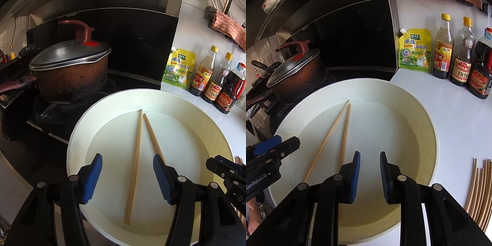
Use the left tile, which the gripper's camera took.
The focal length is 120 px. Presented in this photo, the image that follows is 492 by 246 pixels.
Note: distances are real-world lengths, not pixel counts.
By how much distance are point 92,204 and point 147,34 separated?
49.3 cm

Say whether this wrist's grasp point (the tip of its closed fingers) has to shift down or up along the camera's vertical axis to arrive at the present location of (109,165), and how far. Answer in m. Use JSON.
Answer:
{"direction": "down", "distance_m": 0.031}

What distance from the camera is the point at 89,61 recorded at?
0.172 m

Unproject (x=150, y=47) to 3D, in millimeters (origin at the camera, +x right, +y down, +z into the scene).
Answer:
(100, -282, 358)

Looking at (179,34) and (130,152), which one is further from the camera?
(179,34)

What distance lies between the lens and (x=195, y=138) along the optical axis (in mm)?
236

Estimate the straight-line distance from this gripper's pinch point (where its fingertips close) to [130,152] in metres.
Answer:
0.074

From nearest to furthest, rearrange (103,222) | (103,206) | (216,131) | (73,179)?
(73,179)
(103,222)
(103,206)
(216,131)

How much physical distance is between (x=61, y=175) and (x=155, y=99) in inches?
10.07

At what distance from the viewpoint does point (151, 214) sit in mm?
129

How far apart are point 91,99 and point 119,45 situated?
11.54 inches

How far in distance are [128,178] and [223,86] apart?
1.737 ft

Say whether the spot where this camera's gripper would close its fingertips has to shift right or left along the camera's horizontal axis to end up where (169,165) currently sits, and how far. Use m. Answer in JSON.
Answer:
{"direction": "right", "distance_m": 0.079}

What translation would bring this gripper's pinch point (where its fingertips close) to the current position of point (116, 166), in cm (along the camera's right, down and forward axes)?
(-1.6, 3.2, 5.2)

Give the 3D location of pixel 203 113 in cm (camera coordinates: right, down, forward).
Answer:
(18.3, -2.3, 21.9)

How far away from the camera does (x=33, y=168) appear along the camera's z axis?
175 millimetres

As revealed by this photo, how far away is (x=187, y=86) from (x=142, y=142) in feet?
1.345

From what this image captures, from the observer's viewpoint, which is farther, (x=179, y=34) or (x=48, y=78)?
(x=179, y=34)

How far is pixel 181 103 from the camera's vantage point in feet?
0.806

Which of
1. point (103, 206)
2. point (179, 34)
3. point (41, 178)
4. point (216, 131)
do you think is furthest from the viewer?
point (179, 34)

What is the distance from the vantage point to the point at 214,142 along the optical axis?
198 mm

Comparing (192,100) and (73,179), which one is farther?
(192,100)

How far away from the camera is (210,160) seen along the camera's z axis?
0.410 ft

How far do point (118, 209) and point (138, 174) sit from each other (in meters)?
0.066

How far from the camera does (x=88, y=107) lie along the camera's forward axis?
0.260 m

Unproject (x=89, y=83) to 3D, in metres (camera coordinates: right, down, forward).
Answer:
(-0.065, -0.078, 0.211)

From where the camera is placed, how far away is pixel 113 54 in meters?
0.421
